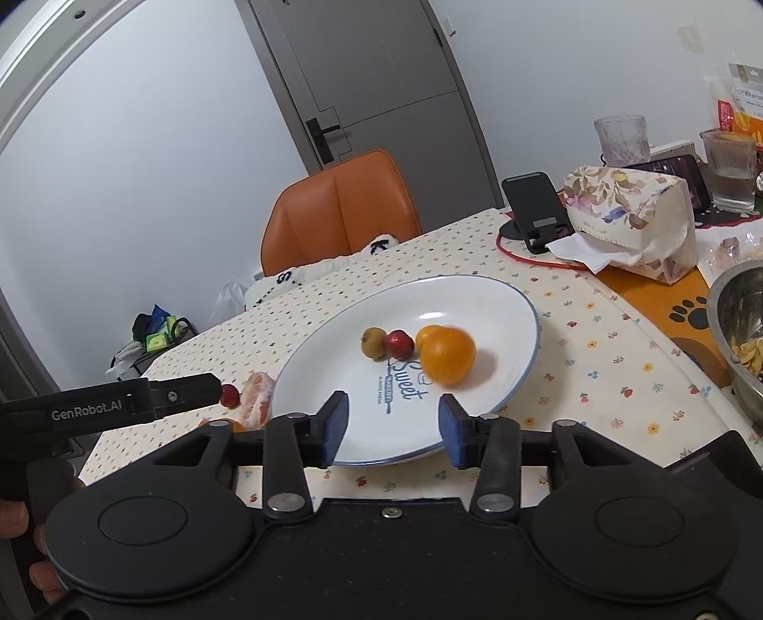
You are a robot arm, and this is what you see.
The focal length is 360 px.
Q: In image pixel coordinates, with x growing rightward, does the floral tissue pack have a larger x value than the small red fruit at 399,345?
A: yes
Q: With pixel columns counted from the left edge, is the centre column minus the stand at 537,210's column positive or negative?
A: negative
Q: Suppose the image were accidentally flipped top-to-bottom. On which side of centre would the white plate at 506,305 then be, left or right?
A: right
Q: Does the part of the white plate at 506,305 lie within pixel columns width / 2 to width?
A: yes
Q: Knock the kiwi into the floral tissue pack: which way does the floral tissue pack go on camera, right or left?
A: right
Q: Would the stand at 537,210 be cut away before the middle if you cropped the photo bit by bit from its right side?
A: yes
